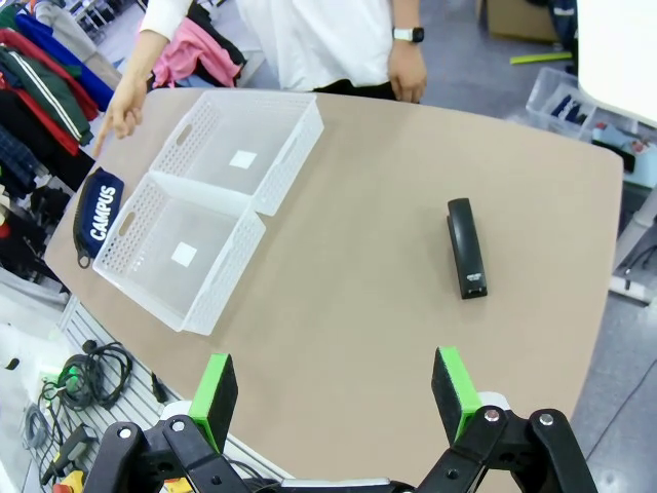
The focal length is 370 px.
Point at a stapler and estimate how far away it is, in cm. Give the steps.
Position in the image: (468, 250)
Edge pixels: (457, 198), (475, 297)
Span in the image = sqrt((475 - 457)**2 + (297 - 198)**2) = 101 px
True span ~ 12.2 cm
Distance from the camera = focal length * true span / span in the image = 370 * 12.2 / 101 = 44.7 cm
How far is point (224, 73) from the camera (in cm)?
207.6
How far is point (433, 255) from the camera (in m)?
0.478
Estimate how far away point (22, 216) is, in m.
2.258
